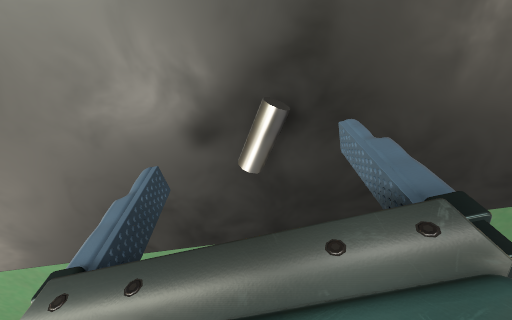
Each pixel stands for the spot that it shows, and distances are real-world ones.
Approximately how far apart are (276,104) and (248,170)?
0.169ft

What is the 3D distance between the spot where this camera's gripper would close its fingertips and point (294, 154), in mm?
56

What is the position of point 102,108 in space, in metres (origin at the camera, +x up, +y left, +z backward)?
(0.037, 0.110, -0.177)

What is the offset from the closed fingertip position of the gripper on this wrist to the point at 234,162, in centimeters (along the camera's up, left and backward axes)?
(-0.3, 1.3, -4.7)

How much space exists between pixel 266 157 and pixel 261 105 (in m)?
0.039

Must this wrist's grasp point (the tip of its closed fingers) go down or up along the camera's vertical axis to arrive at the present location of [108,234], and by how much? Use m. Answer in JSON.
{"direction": "down", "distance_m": 0.032}

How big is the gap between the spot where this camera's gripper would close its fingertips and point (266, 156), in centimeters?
2.9

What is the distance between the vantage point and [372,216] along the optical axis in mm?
62

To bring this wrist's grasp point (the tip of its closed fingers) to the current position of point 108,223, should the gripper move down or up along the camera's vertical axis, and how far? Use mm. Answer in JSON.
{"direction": "down", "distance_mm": 30}

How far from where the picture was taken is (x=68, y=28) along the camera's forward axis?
0.151m

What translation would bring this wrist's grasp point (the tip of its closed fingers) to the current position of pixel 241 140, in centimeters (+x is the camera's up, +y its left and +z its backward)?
(1.4, 0.7, -3.7)

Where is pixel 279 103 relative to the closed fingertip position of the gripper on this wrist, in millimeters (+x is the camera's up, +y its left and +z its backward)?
(37, -20, -15)

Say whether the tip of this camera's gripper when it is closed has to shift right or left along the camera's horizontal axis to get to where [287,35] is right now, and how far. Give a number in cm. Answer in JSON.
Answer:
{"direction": "right", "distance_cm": 2.4}

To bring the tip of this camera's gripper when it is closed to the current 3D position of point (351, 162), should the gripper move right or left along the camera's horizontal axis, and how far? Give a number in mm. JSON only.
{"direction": "right", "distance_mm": 57}

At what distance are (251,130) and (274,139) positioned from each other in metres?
0.017

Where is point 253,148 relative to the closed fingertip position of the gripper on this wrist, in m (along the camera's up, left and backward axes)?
(0.007, -0.002, -0.020)

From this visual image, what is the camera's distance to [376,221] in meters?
0.060

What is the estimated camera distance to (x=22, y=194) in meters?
0.215

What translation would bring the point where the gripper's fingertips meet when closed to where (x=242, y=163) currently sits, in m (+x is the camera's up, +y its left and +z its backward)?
(-0.004, 0.006, -0.028)

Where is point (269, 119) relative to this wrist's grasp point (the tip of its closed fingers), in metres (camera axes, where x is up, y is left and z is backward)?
(0.025, -0.013, -0.008)
